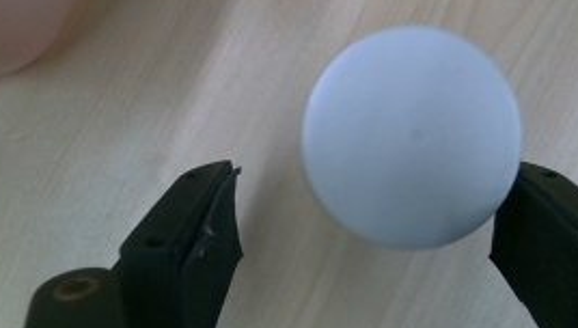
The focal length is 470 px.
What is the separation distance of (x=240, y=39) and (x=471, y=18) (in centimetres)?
6.9

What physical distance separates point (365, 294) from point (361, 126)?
65 mm

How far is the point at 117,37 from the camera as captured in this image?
13.5 cm

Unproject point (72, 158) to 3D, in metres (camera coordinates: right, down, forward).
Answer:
(-0.060, -0.002, 0.135)

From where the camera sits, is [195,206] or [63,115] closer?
[195,206]

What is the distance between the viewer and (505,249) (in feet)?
0.307

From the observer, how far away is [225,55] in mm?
135

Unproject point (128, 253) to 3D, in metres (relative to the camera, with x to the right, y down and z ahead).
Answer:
(-0.023, 0.013, 0.070)

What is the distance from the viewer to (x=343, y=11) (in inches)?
5.34

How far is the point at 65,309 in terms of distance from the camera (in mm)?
63

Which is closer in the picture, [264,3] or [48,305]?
[48,305]

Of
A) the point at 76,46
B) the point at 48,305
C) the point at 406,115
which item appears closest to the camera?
the point at 48,305

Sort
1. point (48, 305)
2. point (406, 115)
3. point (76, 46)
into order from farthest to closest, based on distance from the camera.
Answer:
point (76, 46), point (406, 115), point (48, 305)

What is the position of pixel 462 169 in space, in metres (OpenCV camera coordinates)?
(0.035, 0.001, 0.091)

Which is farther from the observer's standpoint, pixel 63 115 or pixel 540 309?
pixel 63 115

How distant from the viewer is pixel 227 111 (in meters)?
0.136

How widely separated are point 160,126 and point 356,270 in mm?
70

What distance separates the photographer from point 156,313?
0.233 ft

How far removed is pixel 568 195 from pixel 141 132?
0.108 meters

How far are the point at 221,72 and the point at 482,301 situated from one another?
0.102m

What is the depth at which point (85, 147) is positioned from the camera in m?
0.135

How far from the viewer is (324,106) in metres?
0.091

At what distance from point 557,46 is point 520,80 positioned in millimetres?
16
